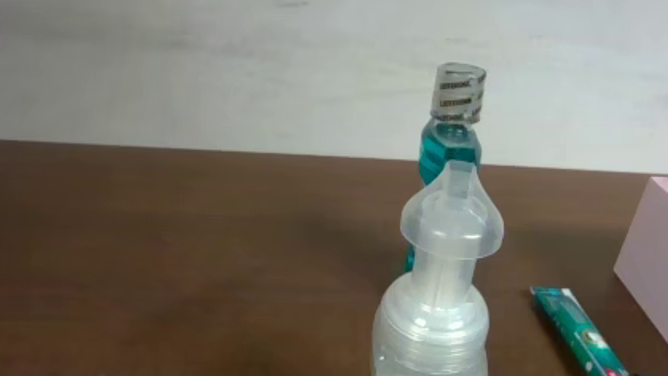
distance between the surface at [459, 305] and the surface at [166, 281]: 280 millimetres
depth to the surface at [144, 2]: 561 millimetres
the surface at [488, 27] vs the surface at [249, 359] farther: the surface at [488, 27]
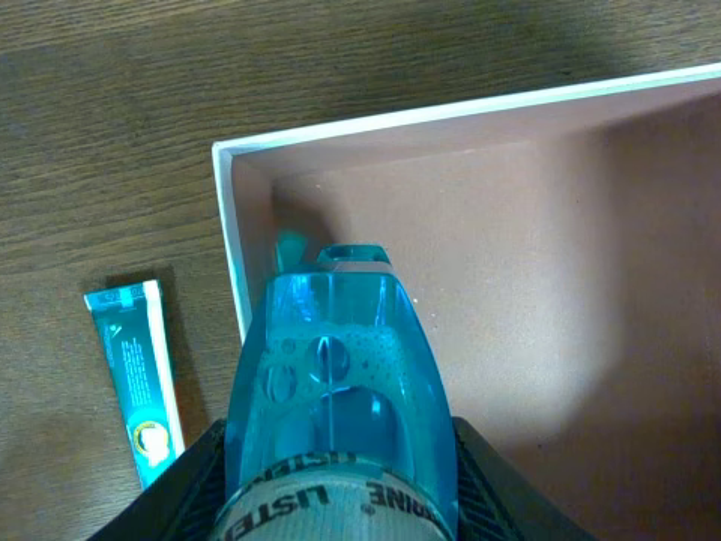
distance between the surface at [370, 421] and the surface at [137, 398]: 177 millimetres
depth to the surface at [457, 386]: 230 millimetres
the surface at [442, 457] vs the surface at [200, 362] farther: the surface at [200, 362]
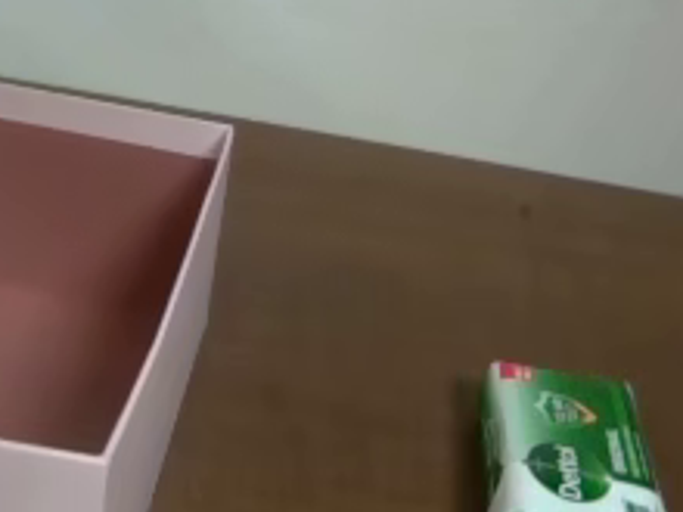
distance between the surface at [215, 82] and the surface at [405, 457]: 315 millimetres
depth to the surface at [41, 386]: 369 millimetres
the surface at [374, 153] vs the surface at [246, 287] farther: the surface at [374, 153]
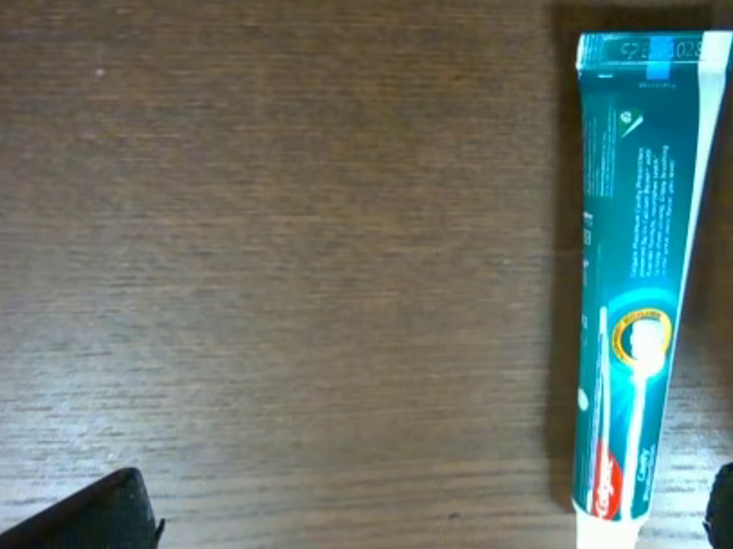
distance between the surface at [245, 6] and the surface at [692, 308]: 134 millimetres
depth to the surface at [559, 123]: 135 millimetres
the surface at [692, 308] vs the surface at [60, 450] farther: the surface at [60, 450]
